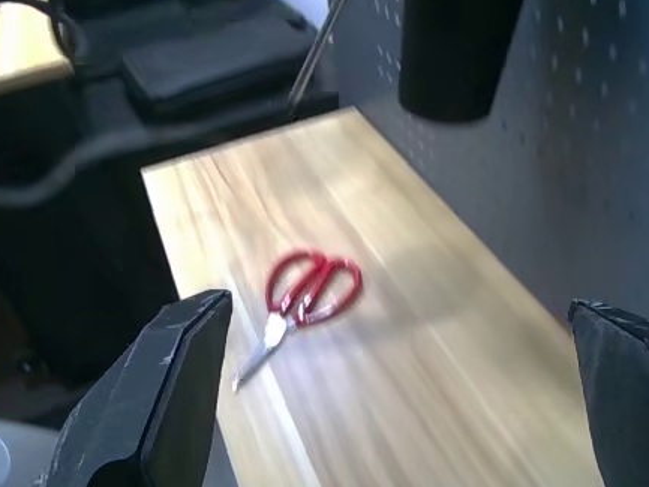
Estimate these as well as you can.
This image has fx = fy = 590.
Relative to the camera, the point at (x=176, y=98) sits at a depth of 1.030 m.
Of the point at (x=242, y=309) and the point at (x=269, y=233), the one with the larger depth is the point at (x=269, y=233).
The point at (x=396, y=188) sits 0.666 m from the camera.
